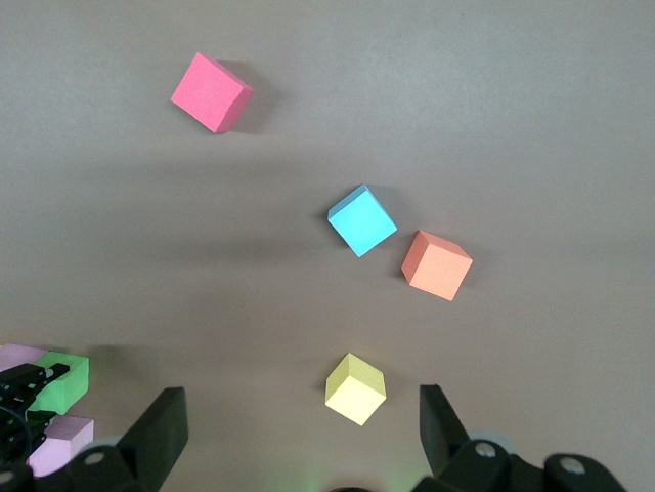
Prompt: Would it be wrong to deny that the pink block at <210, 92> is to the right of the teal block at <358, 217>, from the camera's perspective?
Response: No.

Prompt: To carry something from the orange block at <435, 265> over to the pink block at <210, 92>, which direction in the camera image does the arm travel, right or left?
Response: Left.

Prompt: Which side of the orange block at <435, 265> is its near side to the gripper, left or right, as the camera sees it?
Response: Left.

